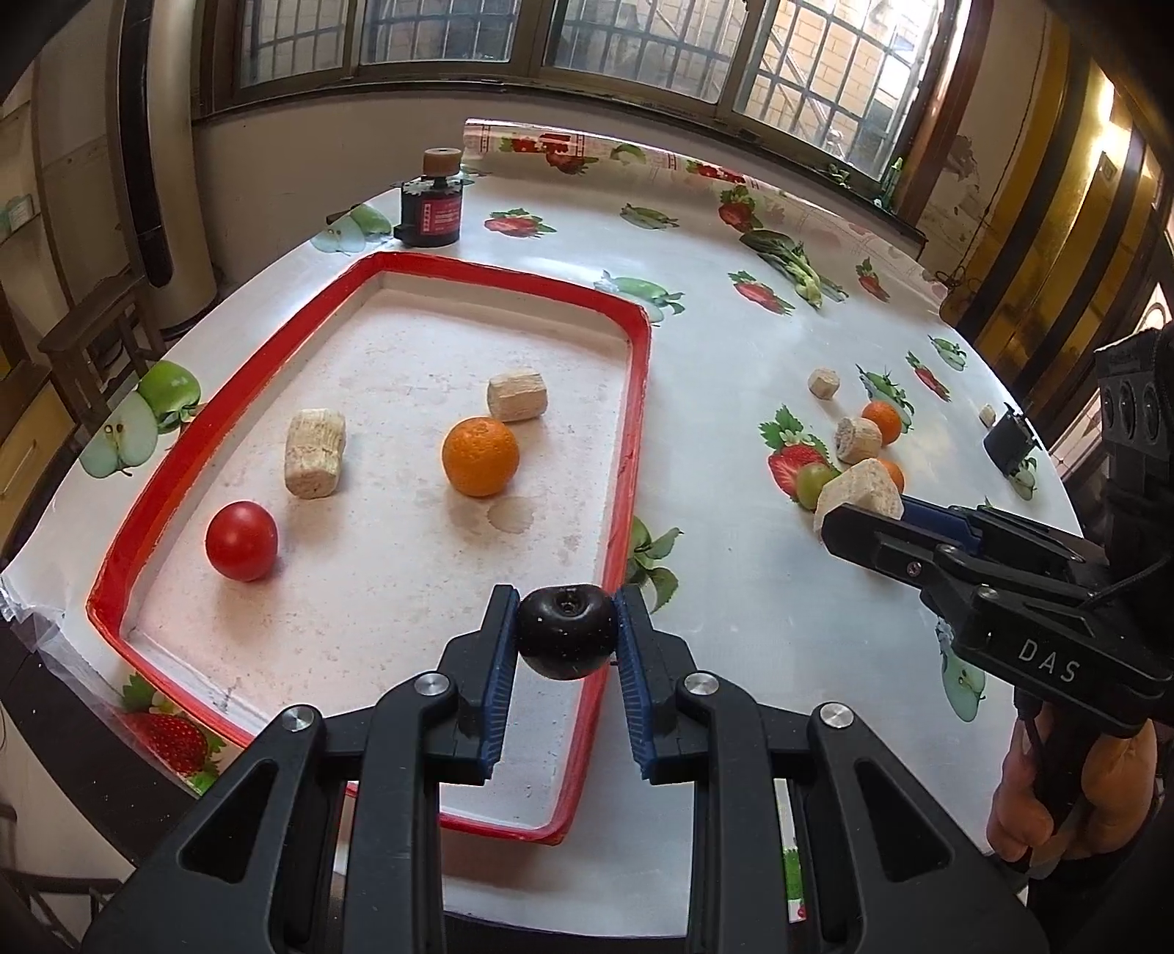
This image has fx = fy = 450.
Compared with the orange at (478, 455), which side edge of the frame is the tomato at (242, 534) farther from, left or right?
Right
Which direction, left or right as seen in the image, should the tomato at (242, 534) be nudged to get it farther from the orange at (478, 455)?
Left
